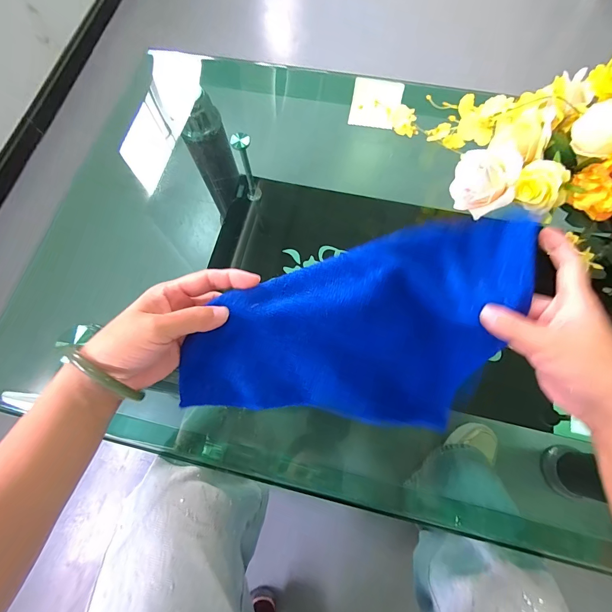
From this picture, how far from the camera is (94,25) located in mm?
1380

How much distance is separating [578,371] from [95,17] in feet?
6.550

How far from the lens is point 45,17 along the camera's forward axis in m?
1.183

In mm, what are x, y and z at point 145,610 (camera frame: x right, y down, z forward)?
(-149, 282, 310)

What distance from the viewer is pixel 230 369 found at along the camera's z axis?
295 millimetres

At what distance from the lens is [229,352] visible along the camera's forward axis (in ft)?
0.945

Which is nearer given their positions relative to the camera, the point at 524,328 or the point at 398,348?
the point at 524,328

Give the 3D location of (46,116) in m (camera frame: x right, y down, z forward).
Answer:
(-0.997, -0.730, 1.282)

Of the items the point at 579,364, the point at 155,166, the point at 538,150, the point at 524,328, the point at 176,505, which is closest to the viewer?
the point at 579,364

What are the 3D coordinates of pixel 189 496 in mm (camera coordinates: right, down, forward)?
(-131, 215, 377)

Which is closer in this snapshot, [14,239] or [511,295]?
[511,295]

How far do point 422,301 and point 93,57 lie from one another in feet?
5.920

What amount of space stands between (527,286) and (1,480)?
1.381 ft

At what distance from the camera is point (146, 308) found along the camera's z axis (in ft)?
0.841

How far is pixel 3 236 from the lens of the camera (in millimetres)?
1225

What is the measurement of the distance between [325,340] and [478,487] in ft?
1.557

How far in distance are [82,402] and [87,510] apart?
779mm

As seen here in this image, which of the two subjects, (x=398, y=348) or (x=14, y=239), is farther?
(x=14, y=239)

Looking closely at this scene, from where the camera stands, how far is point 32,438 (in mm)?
233

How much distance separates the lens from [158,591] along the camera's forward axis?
31.7 cm

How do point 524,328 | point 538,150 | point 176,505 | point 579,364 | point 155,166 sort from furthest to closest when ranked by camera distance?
point 155,166 → point 538,150 → point 176,505 → point 524,328 → point 579,364

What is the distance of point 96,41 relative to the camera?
4.547 ft

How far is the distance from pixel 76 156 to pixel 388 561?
179.0 centimetres
